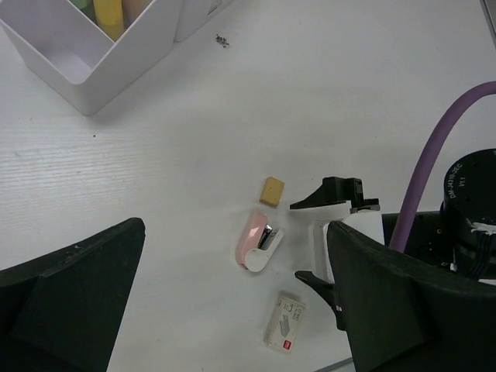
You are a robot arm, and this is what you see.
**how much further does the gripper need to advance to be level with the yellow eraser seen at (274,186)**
16.2 centimeters

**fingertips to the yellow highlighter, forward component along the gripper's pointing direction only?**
21.4 centimeters

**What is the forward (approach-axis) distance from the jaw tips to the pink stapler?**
9.8 centimeters

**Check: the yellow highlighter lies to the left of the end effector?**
yes

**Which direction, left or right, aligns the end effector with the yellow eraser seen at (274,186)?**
right

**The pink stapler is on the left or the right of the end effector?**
right

